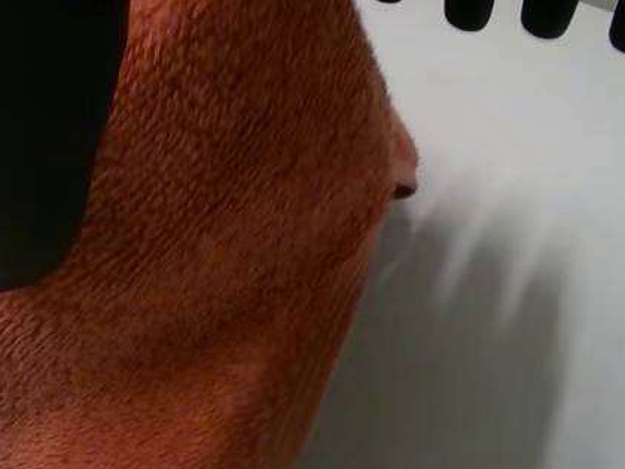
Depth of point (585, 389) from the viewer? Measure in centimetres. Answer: 19.1 cm
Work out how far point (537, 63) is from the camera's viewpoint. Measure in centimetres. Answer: 42.7 cm
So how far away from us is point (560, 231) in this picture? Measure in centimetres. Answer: 26.0 cm
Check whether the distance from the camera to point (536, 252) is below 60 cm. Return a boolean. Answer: True
